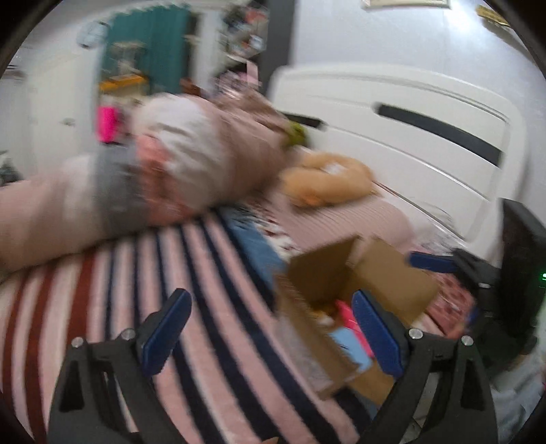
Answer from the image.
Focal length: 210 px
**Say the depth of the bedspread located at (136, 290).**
37.0 cm

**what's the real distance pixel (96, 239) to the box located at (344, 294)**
63.3 cm

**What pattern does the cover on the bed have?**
It has long stripes, some dark blue and some dark red, on a pale pink background.

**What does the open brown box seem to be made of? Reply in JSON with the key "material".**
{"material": "cardboard"}

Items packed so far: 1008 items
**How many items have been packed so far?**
1008 items

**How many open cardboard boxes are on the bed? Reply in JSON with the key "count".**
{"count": 1}

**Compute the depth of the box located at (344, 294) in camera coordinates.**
34.7 cm

